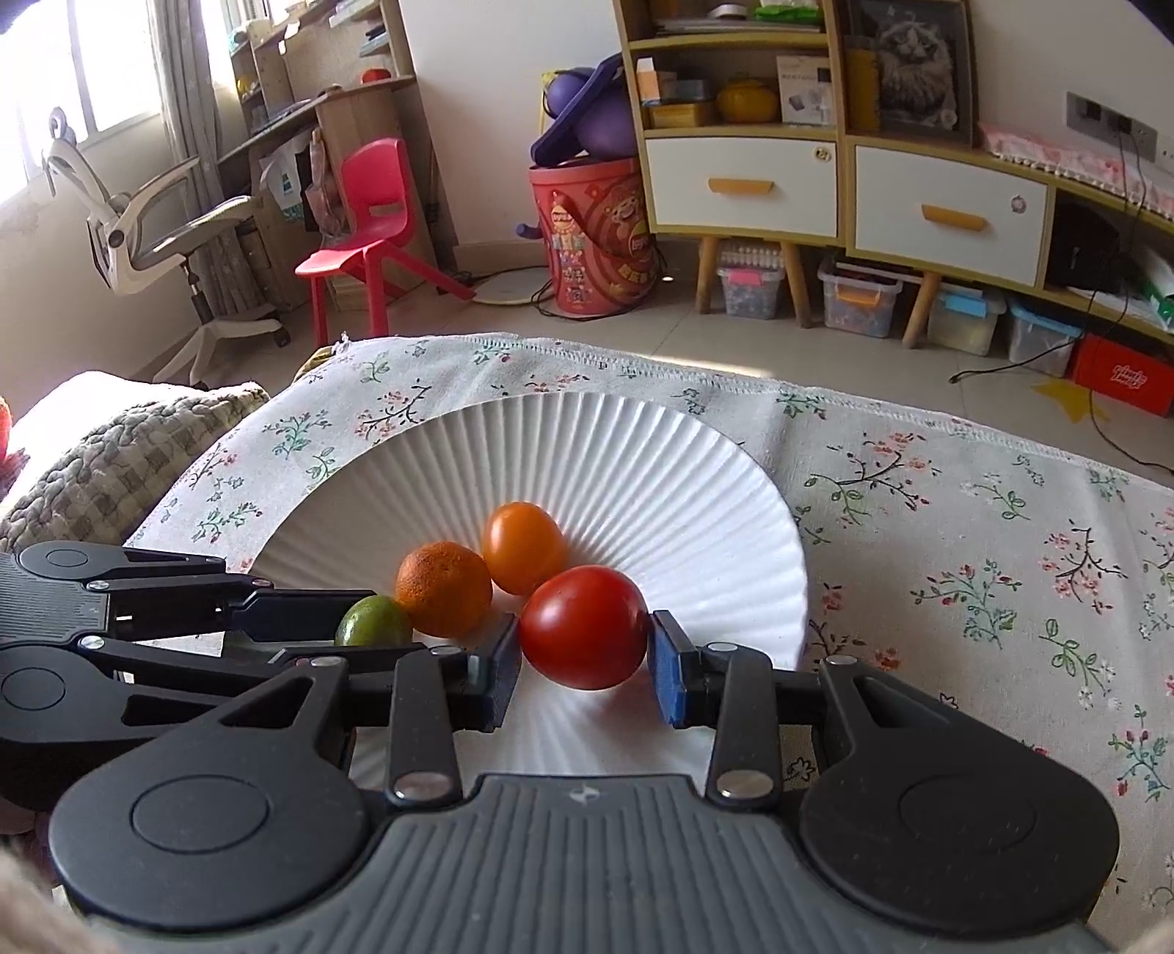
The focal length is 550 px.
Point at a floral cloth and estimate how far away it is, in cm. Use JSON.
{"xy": [991, 558], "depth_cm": 19.1}
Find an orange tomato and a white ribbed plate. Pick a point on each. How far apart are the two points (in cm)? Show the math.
Orange tomato: at (523, 545), depth ≈ 19.8 cm
White ribbed plate: at (661, 485), depth ≈ 21.2 cm
Difference in the image plane ≈ 5.7 cm
Depth difference = 21.2 − 19.8 = 1.4 cm
Straight-line distance = √(difference in the image plane² + depth difference²) = √(5.7² + 1.4²) = 5.9 cm
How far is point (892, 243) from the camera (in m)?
0.775
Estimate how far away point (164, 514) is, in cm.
29.9
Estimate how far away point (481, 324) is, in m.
1.261
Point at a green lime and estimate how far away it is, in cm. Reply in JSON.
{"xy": [373, 622], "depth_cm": 16.8}
